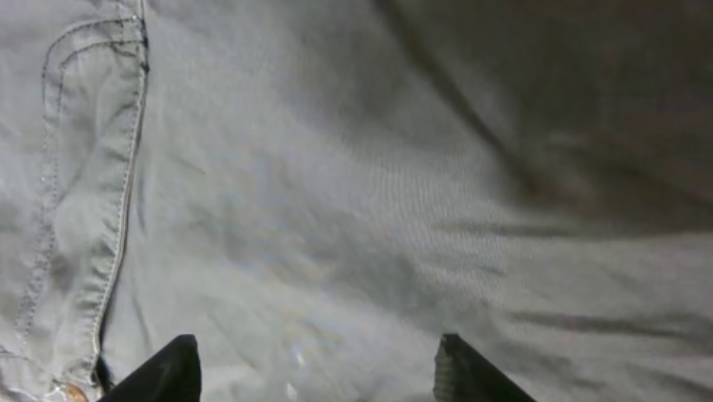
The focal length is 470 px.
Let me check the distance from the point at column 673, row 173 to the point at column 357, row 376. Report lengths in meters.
0.123 meters
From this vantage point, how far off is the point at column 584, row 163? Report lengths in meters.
0.132 meters
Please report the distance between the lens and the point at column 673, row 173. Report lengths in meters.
0.127 meters
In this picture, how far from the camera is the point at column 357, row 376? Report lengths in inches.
7.1 inches
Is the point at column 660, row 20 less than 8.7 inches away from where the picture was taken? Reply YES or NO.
YES
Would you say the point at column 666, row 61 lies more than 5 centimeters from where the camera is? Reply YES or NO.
YES
